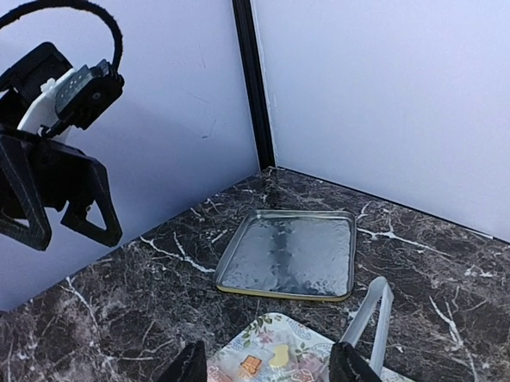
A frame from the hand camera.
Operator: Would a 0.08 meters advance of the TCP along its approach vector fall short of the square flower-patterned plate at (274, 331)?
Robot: yes
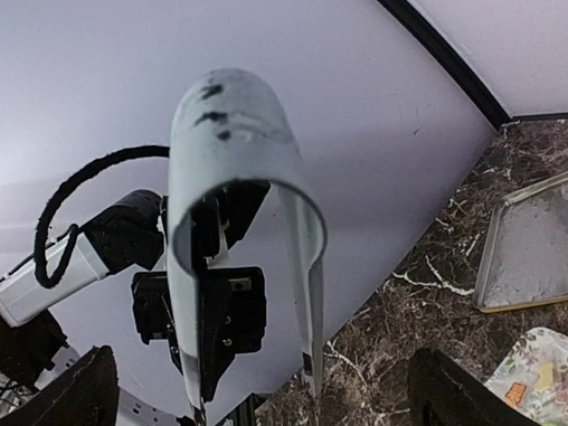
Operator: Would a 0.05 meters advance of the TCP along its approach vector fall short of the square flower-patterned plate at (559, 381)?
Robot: yes
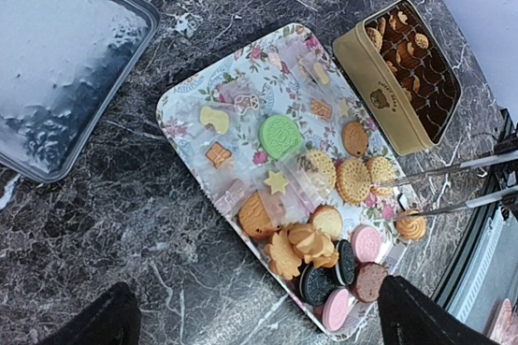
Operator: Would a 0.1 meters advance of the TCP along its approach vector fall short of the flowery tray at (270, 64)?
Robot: yes
